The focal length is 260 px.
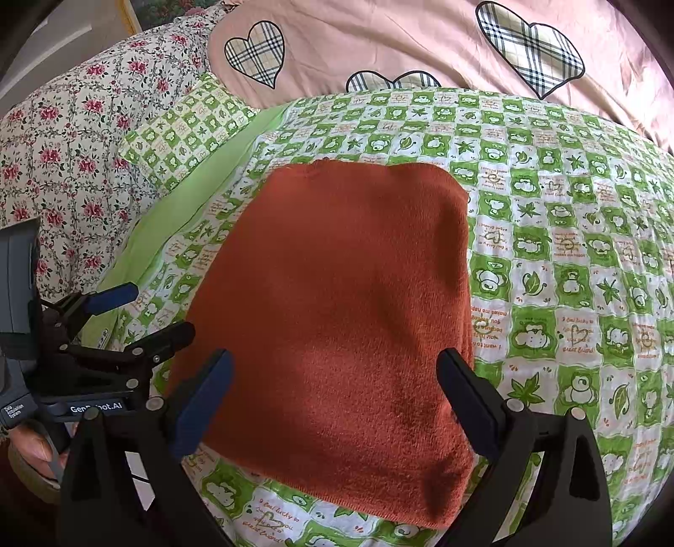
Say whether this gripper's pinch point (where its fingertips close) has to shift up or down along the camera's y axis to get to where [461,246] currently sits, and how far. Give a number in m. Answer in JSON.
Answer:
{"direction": "up", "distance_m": 0.058}

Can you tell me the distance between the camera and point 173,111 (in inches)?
18.61

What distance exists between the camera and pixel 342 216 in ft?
0.737

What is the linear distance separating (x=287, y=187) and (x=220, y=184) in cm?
22.6

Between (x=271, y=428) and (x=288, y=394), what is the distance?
1.04 inches

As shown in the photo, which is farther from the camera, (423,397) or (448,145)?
(448,145)

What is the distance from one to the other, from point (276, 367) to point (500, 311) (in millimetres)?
168

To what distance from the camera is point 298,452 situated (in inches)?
4.99

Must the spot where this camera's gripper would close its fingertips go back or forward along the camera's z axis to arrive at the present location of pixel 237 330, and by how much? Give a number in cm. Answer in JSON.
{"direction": "forward", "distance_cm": 4.9}

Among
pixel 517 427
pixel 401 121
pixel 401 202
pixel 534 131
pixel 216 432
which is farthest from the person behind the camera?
pixel 401 121

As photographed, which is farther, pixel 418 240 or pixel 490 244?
pixel 490 244

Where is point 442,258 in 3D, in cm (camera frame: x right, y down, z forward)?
(7.2, -1.3, 16.2)

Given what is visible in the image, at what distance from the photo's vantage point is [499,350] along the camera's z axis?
0.502 feet

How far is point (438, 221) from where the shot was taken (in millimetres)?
180

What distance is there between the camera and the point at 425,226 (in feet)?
0.602

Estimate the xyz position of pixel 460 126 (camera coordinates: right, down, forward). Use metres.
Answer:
(0.187, -0.224, 0.303)

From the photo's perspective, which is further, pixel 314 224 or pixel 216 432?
pixel 314 224

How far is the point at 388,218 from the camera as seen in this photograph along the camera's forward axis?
0.203 meters

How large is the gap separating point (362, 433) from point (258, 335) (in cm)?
9.4

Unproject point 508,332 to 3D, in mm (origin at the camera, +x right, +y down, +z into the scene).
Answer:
(129, 40, 157)

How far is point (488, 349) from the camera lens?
158mm

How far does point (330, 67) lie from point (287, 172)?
1.072 feet

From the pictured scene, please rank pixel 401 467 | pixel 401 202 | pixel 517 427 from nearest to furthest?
pixel 517 427 < pixel 401 467 < pixel 401 202

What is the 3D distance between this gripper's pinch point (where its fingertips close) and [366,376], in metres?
0.027

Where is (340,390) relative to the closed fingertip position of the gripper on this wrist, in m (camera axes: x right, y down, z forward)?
(0.002, 0.028, 0.009)

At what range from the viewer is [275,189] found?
0.934 ft

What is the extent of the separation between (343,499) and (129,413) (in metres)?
0.119
